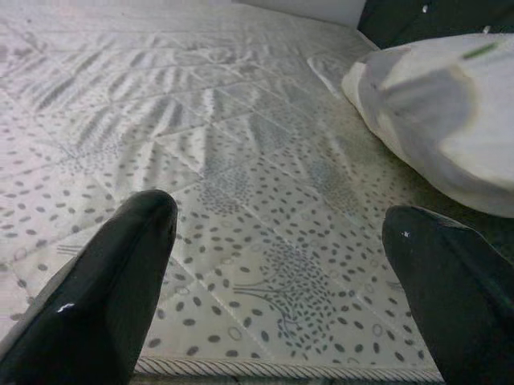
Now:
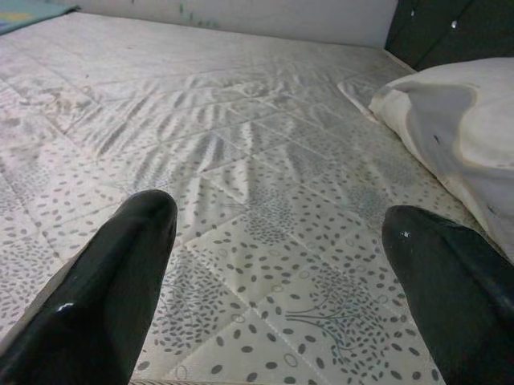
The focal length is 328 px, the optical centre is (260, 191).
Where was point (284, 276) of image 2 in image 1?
[235, 248]
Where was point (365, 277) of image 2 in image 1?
[318, 252]
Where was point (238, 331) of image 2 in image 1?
[181, 303]
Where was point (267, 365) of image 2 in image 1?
[210, 338]
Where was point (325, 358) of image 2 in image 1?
[271, 331]
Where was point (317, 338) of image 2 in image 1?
[264, 312]
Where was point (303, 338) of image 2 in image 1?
[250, 312]
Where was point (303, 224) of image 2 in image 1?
[259, 197]
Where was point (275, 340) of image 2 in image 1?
[219, 313]
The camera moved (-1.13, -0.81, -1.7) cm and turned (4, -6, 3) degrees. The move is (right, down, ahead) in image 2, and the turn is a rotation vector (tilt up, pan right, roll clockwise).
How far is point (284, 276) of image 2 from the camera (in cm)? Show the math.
Match in image 1: (235, 248)
Lens distortion: small
Without the rotation = (235, 248) rotated by (-4, 6, -3) degrees = (273, 272)
Parallax in x = 273 − 284 = -11 px
Pixels from centre = 273 − 260 = 13 px
Depth = (focal length × move right − pixels from centre × move ahead) / parallax = (328 × (-1.13) − 13 × (-1.7)) / (-11) = (-370.64 − (-22.1)) / (-11) = -348.54 / (-11) = 31.7 cm
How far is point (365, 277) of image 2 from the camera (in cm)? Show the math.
Match in image 1: (318, 252)
Lens distortion: small
Without the rotation = (318, 252) rotated by (-4, 6, -3) degrees = (359, 274)
Parallax in x = 359 − 365 = -6 px, too small to triangulate
Estimated depth ≈ 33.3 cm
